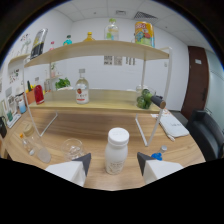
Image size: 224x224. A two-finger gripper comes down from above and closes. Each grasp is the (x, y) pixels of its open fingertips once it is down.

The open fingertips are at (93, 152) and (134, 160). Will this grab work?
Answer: No

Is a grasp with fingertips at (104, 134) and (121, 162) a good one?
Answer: Yes

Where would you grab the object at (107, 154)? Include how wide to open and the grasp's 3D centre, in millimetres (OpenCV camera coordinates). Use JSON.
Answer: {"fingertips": [[102, 144], [132, 148]], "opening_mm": 62, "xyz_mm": [10, 68, 166]}

